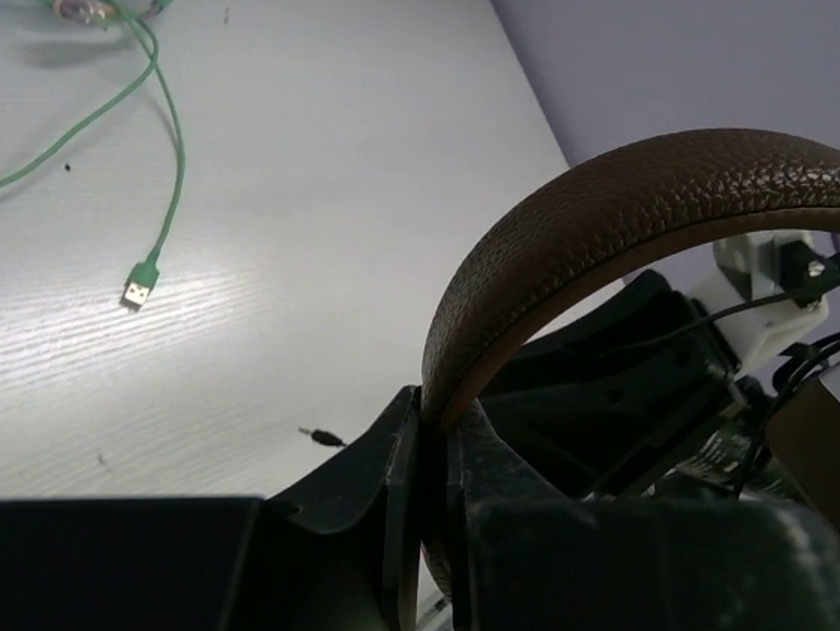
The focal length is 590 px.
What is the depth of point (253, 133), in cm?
47.4
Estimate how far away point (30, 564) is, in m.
0.032
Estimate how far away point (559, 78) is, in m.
0.815
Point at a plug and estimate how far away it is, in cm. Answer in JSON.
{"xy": [145, 274], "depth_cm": 37.5}
